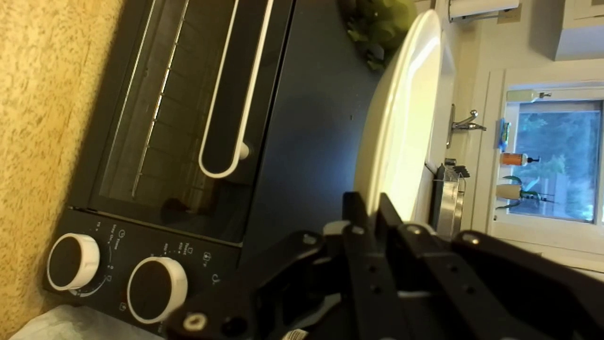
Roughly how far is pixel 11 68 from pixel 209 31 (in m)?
0.163

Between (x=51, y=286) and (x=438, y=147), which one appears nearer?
(x=51, y=286)

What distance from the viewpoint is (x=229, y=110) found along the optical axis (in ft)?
0.693

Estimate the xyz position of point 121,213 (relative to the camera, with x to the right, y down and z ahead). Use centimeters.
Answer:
(-14.8, 3.3, 28.0)

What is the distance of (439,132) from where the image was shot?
5.418 ft

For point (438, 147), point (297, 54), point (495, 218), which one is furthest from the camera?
point (495, 218)

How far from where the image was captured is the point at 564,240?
70.04 inches

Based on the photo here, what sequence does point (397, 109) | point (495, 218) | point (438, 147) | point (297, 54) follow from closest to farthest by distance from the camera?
point (397, 109), point (297, 54), point (438, 147), point (495, 218)

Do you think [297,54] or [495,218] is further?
[495,218]

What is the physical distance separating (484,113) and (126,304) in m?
2.054

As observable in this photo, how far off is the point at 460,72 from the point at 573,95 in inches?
23.01

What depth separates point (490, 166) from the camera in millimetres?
1871

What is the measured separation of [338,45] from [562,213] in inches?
79.39

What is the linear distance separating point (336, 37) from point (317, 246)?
0.812 feet

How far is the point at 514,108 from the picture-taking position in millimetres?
1936

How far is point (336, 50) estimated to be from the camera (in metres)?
0.316

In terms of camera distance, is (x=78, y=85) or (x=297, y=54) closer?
(x=297, y=54)

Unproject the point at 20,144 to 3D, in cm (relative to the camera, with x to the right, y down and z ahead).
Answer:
(-23.7, -2.3, 28.9)

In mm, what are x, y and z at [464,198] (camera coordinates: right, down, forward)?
(877, 144, 1896)

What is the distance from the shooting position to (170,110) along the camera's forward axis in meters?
0.308

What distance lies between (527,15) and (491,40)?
0.802 ft

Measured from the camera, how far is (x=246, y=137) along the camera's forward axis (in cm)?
24.5

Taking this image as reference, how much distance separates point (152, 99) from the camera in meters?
0.301
